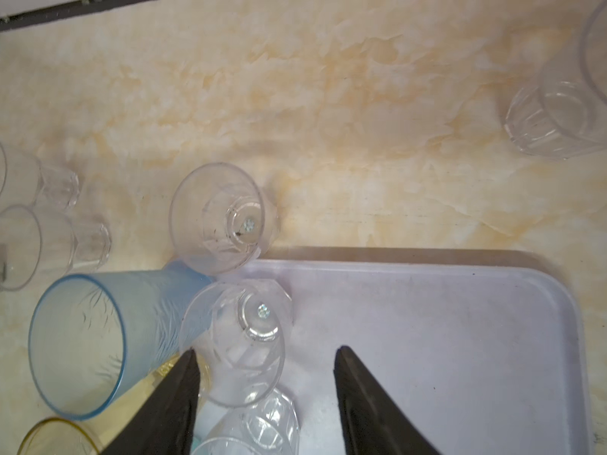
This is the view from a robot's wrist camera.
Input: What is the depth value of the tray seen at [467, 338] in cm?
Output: 21.8 cm
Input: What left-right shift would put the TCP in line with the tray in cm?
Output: right: 17.4 cm
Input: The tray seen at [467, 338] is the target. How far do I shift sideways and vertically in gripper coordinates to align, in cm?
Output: right: 17.4 cm, then down: 9.8 cm
